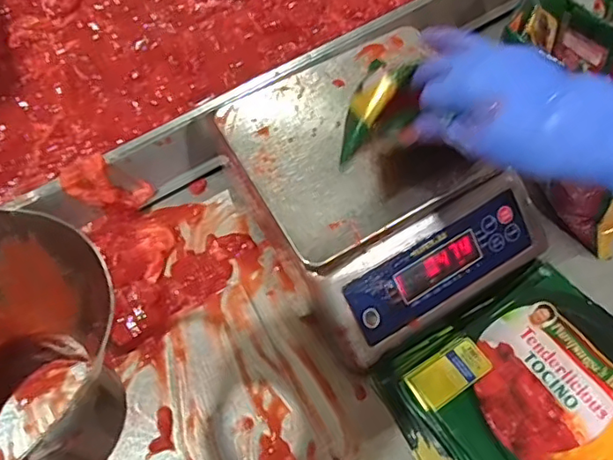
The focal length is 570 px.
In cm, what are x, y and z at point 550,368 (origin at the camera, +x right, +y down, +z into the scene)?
(20.5, 11.7, 46.5)

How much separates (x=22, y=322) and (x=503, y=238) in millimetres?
385

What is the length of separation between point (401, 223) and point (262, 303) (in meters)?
0.164

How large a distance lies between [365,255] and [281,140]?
5.12 inches

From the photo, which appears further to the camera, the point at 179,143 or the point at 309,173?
the point at 179,143

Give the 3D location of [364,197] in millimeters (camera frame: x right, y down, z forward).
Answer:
(49, -27, 479)

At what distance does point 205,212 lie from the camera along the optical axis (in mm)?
620

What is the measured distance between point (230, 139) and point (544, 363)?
33.6 centimetres

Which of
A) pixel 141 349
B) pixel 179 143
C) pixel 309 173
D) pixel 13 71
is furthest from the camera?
pixel 13 71

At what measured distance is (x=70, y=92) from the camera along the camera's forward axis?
26.29 inches

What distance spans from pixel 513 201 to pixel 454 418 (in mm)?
204

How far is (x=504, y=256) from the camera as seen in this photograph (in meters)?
0.518

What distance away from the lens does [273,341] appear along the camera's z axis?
1.784 ft

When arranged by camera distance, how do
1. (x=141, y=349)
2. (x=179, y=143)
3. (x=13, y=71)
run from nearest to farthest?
(x=141, y=349) → (x=179, y=143) → (x=13, y=71)

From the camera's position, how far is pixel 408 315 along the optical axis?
0.500m

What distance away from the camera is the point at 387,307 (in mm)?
492

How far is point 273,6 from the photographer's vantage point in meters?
0.667

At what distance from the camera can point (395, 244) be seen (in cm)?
48.8

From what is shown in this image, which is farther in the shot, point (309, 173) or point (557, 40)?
point (557, 40)

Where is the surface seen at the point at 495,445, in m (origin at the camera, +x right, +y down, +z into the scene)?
(0.145, 0.165, 0.431)

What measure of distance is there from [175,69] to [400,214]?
34.5 cm

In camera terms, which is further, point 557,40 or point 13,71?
point 13,71

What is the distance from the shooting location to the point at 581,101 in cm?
33.3
